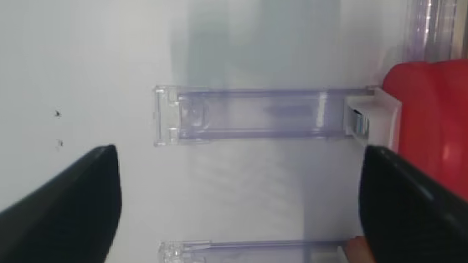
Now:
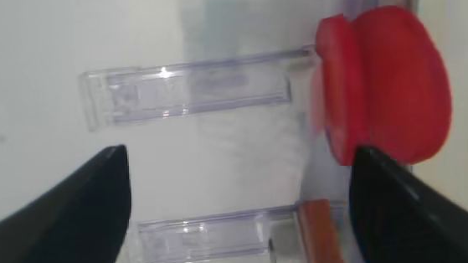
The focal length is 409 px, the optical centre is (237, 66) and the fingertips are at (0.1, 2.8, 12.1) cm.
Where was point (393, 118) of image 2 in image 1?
out of view
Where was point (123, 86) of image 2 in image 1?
[192, 104]
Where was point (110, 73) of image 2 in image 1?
[182, 90]
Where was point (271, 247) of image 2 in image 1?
out of view
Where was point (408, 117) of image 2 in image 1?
out of view
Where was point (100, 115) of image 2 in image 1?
[164, 129]
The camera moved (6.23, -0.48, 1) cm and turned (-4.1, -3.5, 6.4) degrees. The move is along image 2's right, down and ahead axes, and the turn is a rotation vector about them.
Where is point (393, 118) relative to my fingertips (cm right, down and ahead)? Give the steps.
Same point in image 1: out of view, so can't triangulate
Estimated depth ≈ 18.9 cm
Right of the camera = (x - centre x) · depth / focal length = (393 - 237) · 18.9 / 409 = 7.2 cm
Down from the camera = (y - centre y) · depth / focal length = (118 - 66) · 18.9 / 409 = 2.4 cm
Offset = (right, down, depth) - fingertips = (7.2, 2.4, 18.9) - (0.1, 2.8, 12.1) = (7.1, -0.4, 6.8) cm
Is that point where the fingertips would close? no
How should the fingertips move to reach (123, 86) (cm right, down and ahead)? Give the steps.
Same point in image 1: (192, 104)
Lens distortion: small
Corrected for the turn = (192, 104) rotated by (4.1, 3.5, -6.4) degrees = (220, 78)
Disparity in x = 220 - 123 = 97 px
Pixels from centre = 220 - 237 = -17 px
Depth = (focal length · move right - pixels from centre · move ahead) / disparity = (409 · 6.23 - (-17) · 1) / 97 = (2548.07 - (-17)) / 97 = 2565.07 / 97 = 26.4 cm
Right of the camera = (x - centre x) · depth / focal length = (123 - 237) · 26.4 / 409 = -7.4 cm
Down from the camera = (y - centre y) · depth / focal length = (86 - 66) · 26.4 / 409 = 1.3 cm
Offset = (right, down, depth) - fingertips = (-7.4, 1.3, 26.4) - (0.1, 2.8, 12.1) = (-7.5, -1.5, 14.3) cm
Is that point where the fingertips would close? no
